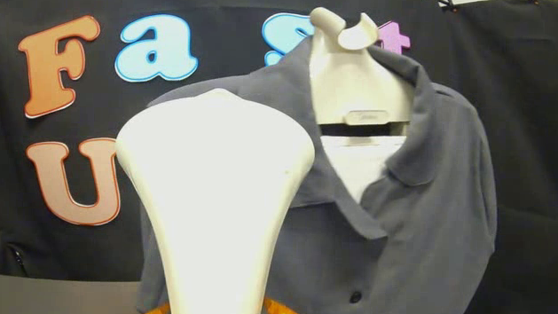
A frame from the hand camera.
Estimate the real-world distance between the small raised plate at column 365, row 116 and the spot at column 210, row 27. 741 mm
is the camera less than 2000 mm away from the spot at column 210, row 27 Yes
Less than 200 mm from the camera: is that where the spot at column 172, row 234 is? Yes
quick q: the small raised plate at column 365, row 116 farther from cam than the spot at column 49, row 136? No
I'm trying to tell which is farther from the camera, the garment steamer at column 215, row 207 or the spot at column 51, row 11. The spot at column 51, row 11
